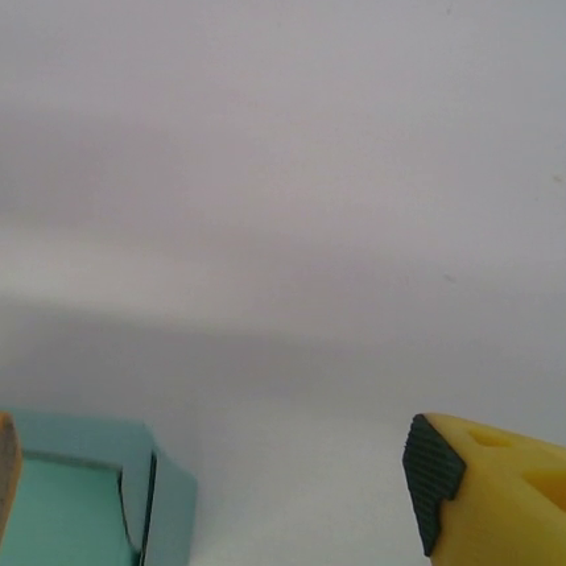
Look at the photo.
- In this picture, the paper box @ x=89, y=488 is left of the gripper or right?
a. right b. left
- b
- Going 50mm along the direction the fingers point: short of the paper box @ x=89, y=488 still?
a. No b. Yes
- b
